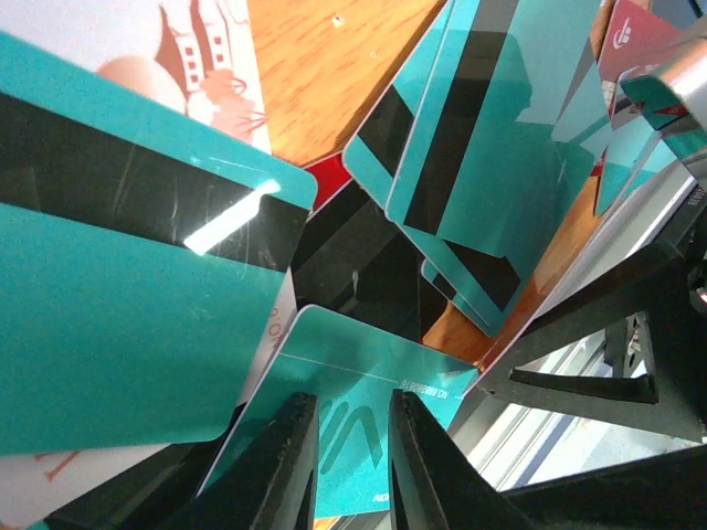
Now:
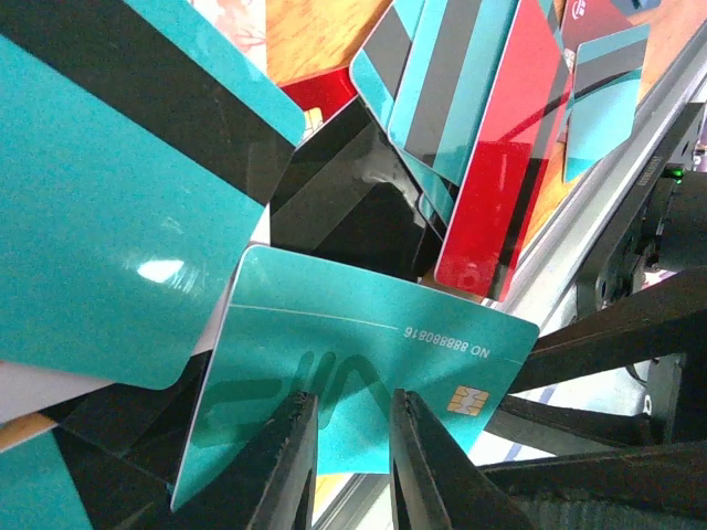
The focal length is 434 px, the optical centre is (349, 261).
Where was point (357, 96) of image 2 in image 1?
[351, 180]
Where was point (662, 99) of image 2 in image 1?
out of view
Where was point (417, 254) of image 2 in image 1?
[419, 314]
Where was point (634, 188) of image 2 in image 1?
[684, 206]
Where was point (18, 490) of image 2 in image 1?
out of view
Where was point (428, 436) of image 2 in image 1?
on the gripper
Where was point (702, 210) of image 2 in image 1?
out of view
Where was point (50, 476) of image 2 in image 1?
out of view
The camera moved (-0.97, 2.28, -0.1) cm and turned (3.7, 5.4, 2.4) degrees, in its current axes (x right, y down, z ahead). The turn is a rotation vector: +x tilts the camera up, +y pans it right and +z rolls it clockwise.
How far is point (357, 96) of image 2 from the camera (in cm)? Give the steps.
Match in image 1: (351, 180)
Lens distortion: small
With the camera's turn undone = (351, 180) rotated by (-3.7, -5.4, -2.4) degrees = (307, 209)
Disparity in y = 209 - 96 = 113 px
Pixels from centre = 209 - 261 = -52 px
Depth = (focal length · move down - pixels from centre · move ahead) / disparity = (434 · 2.28 - (-52) · (-0.1)) / 113 = (989.52 - 5.2) / 113 = 984.32 / 113 = 8.7 cm
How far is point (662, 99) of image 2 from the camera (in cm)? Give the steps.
Match in image 1: out of view, so can't triangulate
Estimated depth ≈ 26.8 cm
